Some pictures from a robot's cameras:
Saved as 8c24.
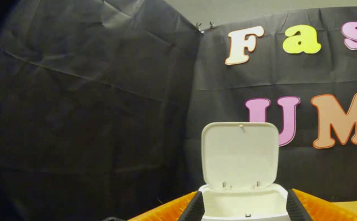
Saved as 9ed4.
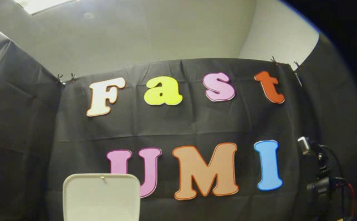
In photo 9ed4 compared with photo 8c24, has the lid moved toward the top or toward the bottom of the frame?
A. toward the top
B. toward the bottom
B. toward the bottom

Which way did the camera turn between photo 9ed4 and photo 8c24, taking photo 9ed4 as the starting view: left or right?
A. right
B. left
B. left

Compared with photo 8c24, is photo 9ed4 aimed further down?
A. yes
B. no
B. no

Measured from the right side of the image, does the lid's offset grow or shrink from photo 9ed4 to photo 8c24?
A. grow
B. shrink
B. shrink

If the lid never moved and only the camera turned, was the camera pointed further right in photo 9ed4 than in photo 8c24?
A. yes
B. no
A. yes

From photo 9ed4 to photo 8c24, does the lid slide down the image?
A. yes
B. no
B. no

